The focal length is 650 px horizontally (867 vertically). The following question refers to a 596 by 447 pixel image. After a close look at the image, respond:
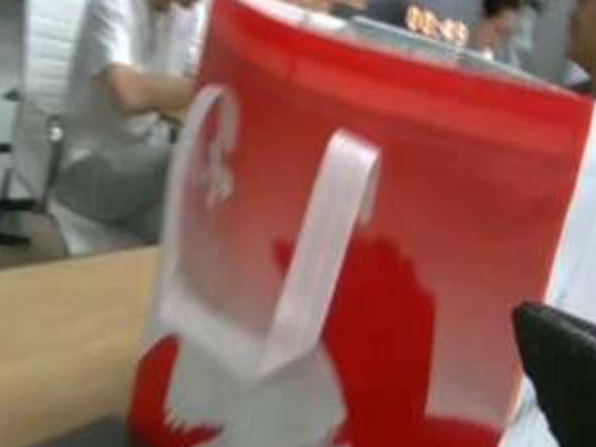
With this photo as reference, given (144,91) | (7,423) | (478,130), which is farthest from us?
(144,91)

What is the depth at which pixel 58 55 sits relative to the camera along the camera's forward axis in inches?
78.52

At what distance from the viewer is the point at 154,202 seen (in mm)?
1901

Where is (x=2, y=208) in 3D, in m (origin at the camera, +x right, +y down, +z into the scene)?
(-1.379, -0.057, 2.870)

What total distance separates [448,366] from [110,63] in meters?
1.513

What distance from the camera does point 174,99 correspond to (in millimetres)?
1716

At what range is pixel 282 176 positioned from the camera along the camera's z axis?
1.368ft

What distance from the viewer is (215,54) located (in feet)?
1.501

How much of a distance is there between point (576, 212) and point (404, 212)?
0.083m

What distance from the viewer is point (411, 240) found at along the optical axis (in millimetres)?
379

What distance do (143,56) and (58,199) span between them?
45.5cm

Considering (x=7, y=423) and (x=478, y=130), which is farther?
(x=7, y=423)

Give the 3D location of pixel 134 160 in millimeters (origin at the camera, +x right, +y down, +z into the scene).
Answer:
(-477, -137, 1855)

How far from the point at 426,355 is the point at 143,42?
160.0cm

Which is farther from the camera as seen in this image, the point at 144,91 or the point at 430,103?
the point at 144,91

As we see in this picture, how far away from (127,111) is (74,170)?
1.044ft

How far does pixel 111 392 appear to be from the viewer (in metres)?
0.613

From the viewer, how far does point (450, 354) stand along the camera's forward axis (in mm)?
377

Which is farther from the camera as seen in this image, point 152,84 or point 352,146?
point 152,84

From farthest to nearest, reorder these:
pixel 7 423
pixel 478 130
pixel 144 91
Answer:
pixel 144 91 > pixel 7 423 > pixel 478 130

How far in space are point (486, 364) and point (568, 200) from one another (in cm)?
7.7

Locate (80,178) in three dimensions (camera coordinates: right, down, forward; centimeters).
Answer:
(-65.4, -10.4, 189.8)

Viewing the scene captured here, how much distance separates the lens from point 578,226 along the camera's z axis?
14.22 inches
